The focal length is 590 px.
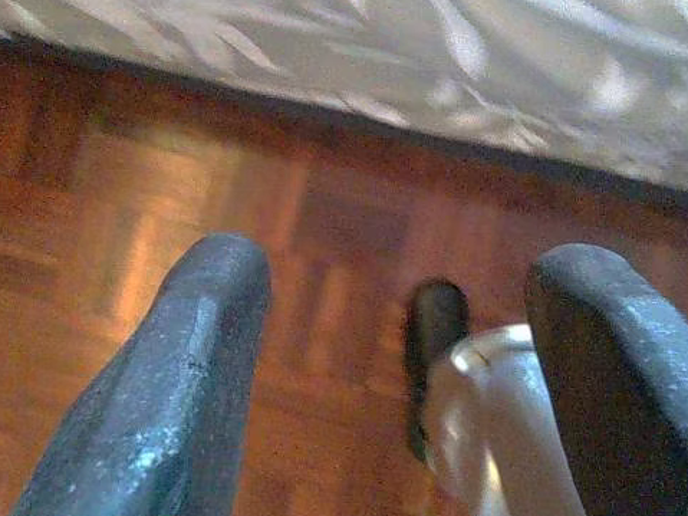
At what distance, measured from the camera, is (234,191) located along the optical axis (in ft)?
2.209

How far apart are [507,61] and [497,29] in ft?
0.095

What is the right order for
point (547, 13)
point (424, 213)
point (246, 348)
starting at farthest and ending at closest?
point (424, 213)
point (547, 13)
point (246, 348)

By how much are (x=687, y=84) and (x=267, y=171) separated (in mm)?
457

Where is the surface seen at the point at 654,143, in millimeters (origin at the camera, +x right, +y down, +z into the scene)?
(212, -79, 383)

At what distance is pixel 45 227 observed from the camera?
0.685 m

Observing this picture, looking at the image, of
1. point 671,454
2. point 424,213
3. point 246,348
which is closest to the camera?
point 671,454

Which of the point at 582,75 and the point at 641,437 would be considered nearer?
the point at 641,437

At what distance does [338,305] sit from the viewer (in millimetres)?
684

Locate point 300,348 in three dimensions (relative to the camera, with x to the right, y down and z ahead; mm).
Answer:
(-52, 107, 687)

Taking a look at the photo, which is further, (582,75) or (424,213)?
(424,213)

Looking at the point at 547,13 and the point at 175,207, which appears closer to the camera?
the point at 547,13

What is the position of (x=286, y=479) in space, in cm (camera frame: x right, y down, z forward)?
(-7.0, 26.6, 69.8)

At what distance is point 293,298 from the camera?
0.684 meters

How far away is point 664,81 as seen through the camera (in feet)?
1.032

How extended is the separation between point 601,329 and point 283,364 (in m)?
0.632

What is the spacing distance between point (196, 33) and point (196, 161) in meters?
0.318

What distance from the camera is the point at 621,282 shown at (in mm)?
81

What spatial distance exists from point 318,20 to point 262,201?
14.31 inches

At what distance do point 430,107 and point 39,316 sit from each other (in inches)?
21.57

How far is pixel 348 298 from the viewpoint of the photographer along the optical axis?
0.684 m

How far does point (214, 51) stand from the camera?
0.387m

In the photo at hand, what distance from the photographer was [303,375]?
27.13 inches
